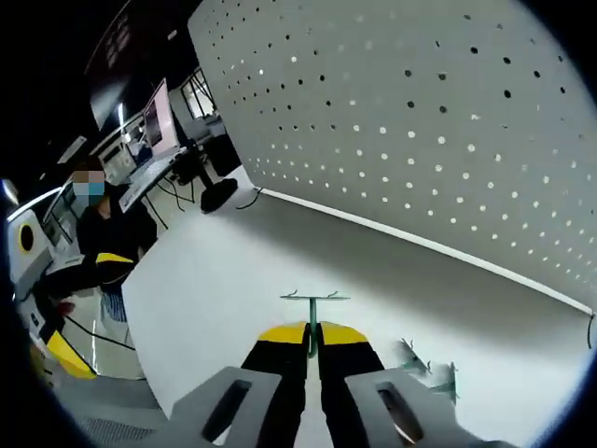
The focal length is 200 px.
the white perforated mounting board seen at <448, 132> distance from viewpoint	109 mm
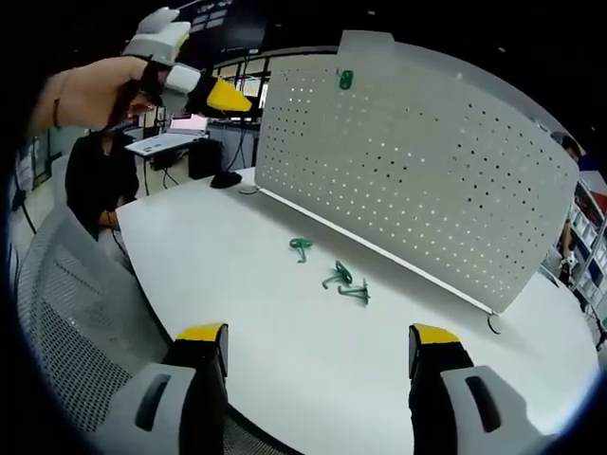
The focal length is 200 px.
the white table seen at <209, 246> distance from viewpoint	311 mm
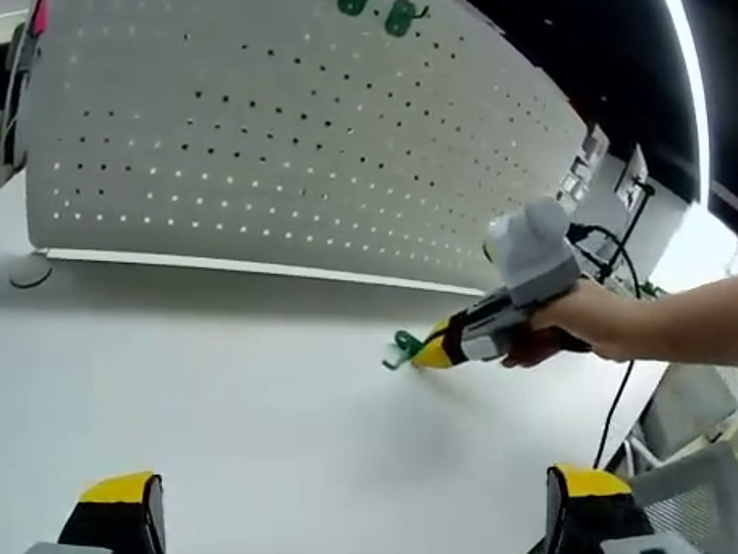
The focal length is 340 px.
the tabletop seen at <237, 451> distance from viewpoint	189 mm
